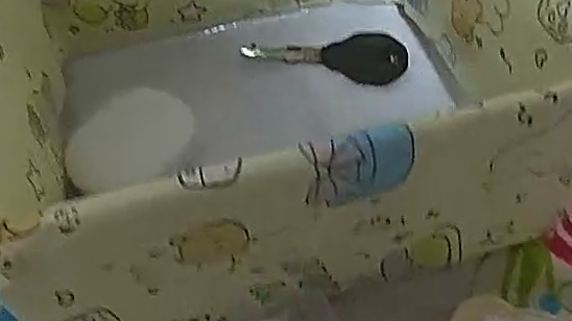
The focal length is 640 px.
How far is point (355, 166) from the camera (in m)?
0.15
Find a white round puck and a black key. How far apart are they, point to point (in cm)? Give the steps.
White round puck: pixel (128, 134), depth: about 25.2 cm
Black key: pixel (353, 62), depth: about 28.0 cm
Gap across the image: about 10.2 cm
Depth gap = 28.0 - 25.2 = 2.8 cm
Total distance = sqrt(gap across the image^2 + depth gap^2) = sqrt(10.2^2 + 2.8^2) = 10.6 cm
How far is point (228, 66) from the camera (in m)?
0.29
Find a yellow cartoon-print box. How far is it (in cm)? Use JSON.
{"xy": [290, 228], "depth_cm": 16.7}
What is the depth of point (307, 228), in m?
0.17
